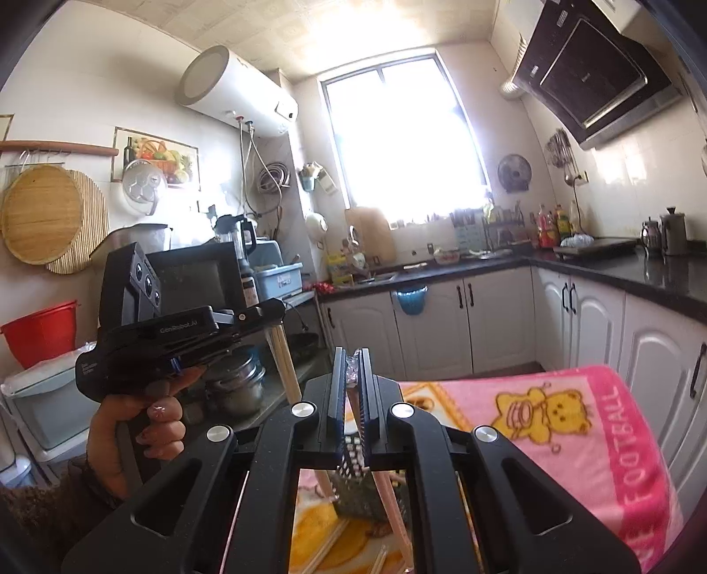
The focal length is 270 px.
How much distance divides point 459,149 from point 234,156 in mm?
1688

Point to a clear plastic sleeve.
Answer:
(352, 374)

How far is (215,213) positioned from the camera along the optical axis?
1.346m

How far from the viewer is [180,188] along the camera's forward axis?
1.135 meters

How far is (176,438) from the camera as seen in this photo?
146 millimetres

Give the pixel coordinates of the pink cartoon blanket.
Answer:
(574, 423)

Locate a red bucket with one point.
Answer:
(43,331)

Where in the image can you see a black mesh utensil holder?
[353, 490]

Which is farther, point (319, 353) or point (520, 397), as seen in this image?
point (319, 353)

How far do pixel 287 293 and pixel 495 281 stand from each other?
1.122m

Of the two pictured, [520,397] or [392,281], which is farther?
[392,281]

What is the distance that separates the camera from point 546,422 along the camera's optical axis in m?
0.356

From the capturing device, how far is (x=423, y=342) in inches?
58.86

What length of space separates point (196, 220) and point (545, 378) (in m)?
1.582

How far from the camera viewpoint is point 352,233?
1.729m

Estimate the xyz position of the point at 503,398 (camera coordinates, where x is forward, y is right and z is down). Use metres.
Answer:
(0.486, 0.327, 0.233)

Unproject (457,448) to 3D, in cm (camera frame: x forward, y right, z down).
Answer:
(6.2, 3.0, 4.4)

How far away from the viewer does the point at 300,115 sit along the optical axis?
202.7 cm

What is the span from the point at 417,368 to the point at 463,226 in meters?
1.071

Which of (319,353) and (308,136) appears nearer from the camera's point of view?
(319,353)

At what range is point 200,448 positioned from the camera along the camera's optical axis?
5.6 centimetres
